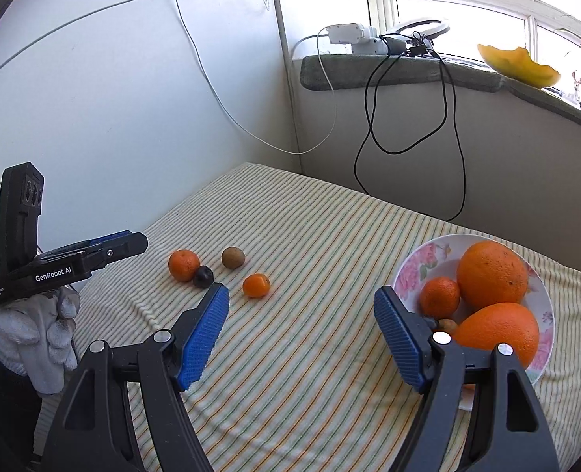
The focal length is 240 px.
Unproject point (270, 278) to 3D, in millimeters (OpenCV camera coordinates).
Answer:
(-21, 45, 257)

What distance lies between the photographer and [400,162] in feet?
1.462

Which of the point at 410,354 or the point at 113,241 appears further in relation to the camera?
the point at 113,241

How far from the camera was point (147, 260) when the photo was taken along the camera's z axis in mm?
306

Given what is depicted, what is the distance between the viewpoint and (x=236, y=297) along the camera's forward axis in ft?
0.806

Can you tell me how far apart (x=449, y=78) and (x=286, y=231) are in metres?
0.368

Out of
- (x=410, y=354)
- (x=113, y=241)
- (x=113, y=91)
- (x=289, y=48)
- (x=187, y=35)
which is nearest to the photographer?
(x=410, y=354)

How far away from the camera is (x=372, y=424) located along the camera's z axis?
0.430ft

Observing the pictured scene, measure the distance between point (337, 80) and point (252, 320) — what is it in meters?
0.458

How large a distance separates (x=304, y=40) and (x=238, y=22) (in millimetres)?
187

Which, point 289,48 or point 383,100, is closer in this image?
point 383,100

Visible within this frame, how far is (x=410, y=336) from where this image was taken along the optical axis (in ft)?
0.240

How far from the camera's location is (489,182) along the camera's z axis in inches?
13.17

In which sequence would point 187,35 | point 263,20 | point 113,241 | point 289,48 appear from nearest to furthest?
point 113,241
point 187,35
point 263,20
point 289,48

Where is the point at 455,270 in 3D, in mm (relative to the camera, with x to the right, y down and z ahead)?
(162, 36, 199)

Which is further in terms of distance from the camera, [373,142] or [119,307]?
[373,142]

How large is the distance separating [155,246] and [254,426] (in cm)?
28.1

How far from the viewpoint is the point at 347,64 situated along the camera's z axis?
0.381m

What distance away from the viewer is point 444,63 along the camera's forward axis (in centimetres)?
26.9

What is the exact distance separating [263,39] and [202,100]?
0.674 feet

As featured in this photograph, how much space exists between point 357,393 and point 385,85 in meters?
0.463

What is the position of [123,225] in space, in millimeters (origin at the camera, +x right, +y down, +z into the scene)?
(-281, -14, 341)

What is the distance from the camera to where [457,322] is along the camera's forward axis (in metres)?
0.164
